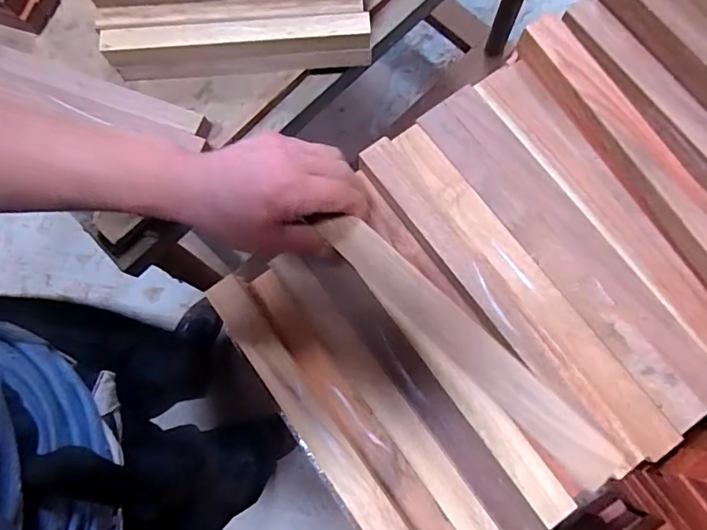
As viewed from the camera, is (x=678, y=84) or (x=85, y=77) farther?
(x=85, y=77)

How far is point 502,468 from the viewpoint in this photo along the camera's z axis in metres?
0.390

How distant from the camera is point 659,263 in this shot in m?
0.395

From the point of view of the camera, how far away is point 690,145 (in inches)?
16.91

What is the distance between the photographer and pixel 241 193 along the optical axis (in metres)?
0.329

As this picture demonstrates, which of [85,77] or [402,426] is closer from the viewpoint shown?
[402,426]

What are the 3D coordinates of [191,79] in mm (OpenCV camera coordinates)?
(-213, -244, 634)

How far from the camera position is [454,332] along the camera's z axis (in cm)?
34.0

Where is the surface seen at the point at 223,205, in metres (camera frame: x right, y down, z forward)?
(-0.089, -0.041, 0.330)

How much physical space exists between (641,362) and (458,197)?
194 mm

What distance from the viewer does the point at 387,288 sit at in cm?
35.5

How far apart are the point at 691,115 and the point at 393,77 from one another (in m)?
1.049

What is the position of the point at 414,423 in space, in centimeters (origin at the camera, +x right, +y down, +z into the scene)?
(5.4, 14.0, 42.8)

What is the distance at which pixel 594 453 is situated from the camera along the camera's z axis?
0.298 metres

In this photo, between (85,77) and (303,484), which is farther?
(303,484)

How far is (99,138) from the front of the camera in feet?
1.109

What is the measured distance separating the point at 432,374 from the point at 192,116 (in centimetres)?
42.5

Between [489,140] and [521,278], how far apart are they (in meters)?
0.123

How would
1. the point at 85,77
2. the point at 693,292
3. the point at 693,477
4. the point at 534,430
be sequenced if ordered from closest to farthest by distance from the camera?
the point at 534,430 → the point at 693,477 → the point at 693,292 → the point at 85,77

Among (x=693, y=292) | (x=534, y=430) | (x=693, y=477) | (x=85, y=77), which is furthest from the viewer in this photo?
(x=85, y=77)

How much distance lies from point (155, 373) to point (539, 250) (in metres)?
1.062

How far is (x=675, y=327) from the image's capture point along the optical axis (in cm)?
38.3

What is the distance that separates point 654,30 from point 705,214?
0.168 m
